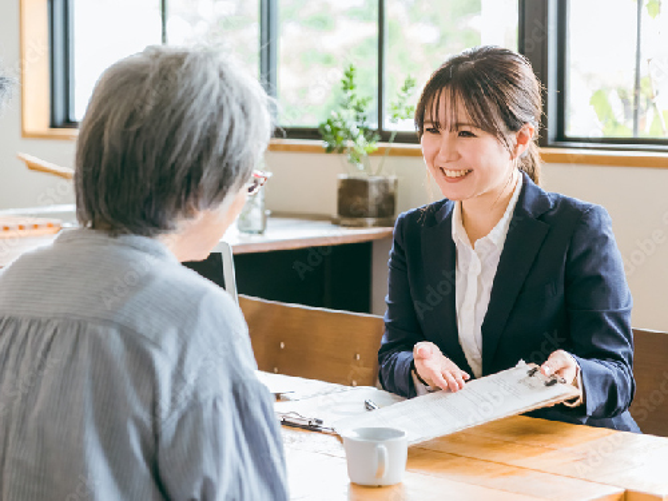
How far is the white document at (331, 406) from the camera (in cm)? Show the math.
Endpoints: (279, 418), (391, 393)
Actual size ≈ 18.2 cm
Size in pixels = √((391 − 279)² + (418 − 393)²) = 115 px
Focal length ≈ 1630 px
Distance from the camera = focal length × actual size ÷ size in pixels = 1630 × 18.2 ÷ 115 = 258.0 cm
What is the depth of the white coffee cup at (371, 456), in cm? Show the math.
Endpoints: (345, 456), (407, 456)
Actual size ≈ 8.2 cm
Size in pixels = 407 − 345 = 62 px
Distance from the camera = focal length × actual size ÷ size in pixels = 1630 × 8.2 ÷ 62 = 215.6 cm
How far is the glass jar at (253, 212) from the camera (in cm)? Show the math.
Endpoints: (262, 186), (257, 233)
Actual size ≈ 13.2 cm
Size in pixels = √((262 − 257)² + (233 − 186)²) = 47 px
Distance from the camera = focal length × actual size ÷ size in pixels = 1630 × 13.2 ÷ 47 = 457.8 cm
